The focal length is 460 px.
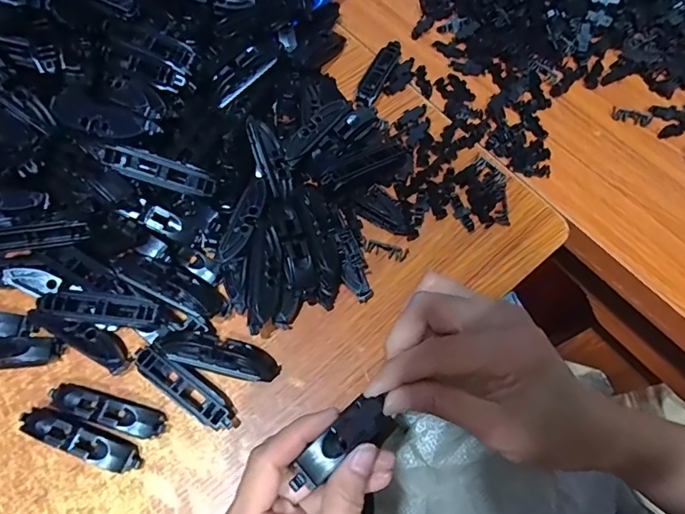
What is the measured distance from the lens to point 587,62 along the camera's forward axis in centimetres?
44.8

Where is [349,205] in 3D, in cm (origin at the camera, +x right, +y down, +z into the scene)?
(0.6, -4.2, 37.0)

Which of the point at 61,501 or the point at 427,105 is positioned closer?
the point at 61,501

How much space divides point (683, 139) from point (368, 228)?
0.306 meters

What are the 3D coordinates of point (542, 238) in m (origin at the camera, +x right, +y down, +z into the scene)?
(0.161, -0.015, 0.373)

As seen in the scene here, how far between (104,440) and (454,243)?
0.284m

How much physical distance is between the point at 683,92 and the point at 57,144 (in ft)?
1.775

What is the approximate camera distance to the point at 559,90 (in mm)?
437

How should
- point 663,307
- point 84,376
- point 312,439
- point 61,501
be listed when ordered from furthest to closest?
point 663,307, point 84,376, point 61,501, point 312,439

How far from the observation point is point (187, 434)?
1.007 ft

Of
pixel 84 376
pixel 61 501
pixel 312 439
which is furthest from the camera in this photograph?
pixel 84 376

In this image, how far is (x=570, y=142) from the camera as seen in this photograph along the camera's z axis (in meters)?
0.415

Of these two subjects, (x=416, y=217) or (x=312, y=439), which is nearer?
(x=312, y=439)

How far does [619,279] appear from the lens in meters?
0.378

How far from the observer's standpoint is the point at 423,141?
1.323 ft

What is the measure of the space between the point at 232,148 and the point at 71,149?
11.1cm

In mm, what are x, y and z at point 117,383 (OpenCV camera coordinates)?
(-156, 87, 320)

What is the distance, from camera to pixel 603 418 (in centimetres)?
22.1

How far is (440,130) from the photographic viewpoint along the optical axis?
413 millimetres

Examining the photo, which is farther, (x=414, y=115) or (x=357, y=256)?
(x=414, y=115)

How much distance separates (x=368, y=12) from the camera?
479 mm

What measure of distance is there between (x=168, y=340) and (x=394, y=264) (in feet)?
0.564

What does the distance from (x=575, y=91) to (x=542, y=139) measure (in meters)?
0.075
